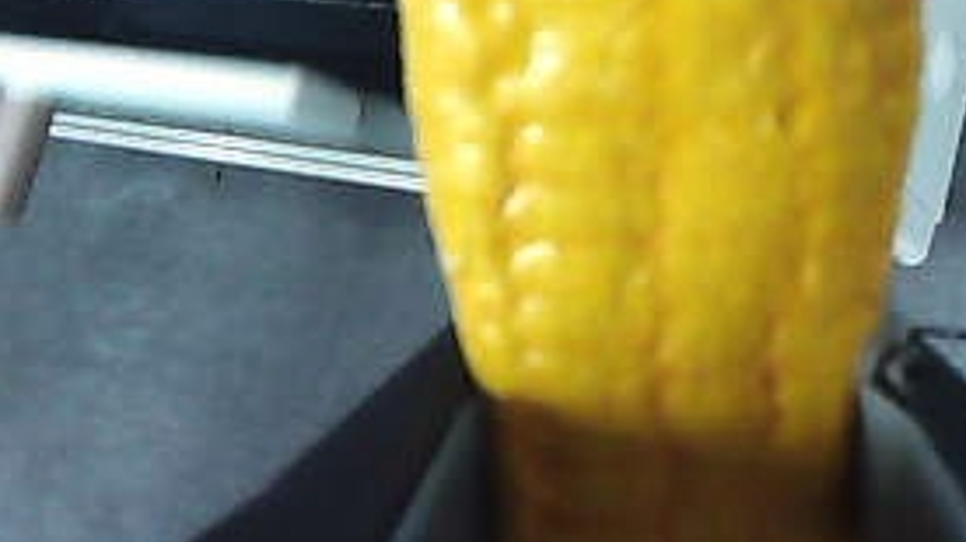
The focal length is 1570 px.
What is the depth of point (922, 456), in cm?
10.4
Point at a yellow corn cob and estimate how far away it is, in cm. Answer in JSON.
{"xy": [659, 22], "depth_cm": 9.9}
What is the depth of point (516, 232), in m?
0.104
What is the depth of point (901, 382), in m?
0.116
